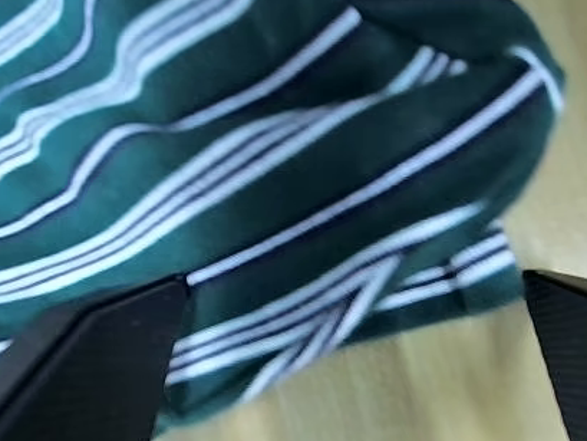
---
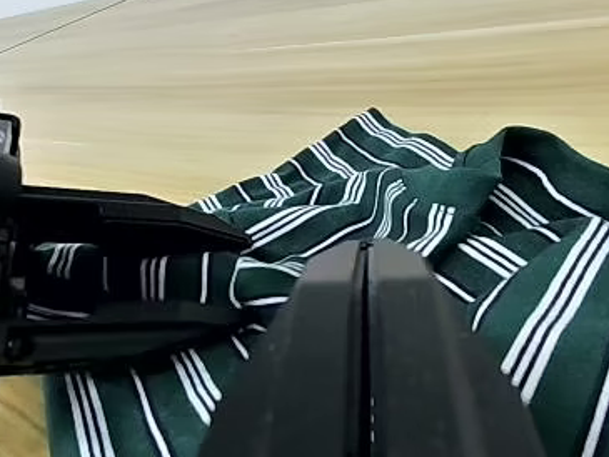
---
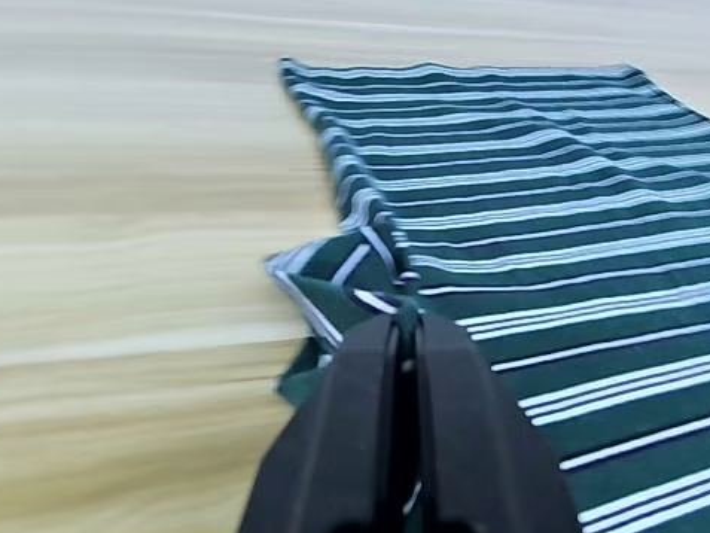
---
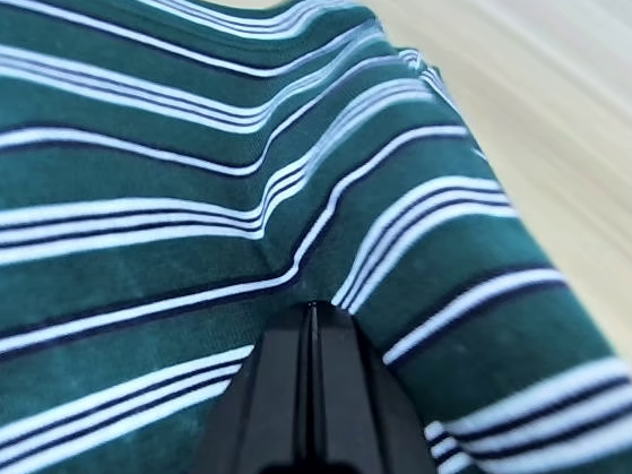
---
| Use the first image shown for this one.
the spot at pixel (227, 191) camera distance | 11 centimetres |
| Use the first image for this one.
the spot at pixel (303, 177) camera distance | 10 centimetres |
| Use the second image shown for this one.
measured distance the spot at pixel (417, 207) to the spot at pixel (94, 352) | 12 centimetres |
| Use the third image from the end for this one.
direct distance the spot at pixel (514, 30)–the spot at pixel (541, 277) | 24 centimetres |
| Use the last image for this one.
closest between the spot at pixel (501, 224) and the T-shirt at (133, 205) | The spot at pixel (501, 224) |
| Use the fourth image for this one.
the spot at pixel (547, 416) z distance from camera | 6 centimetres |
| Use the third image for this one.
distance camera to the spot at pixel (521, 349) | 16 centimetres |
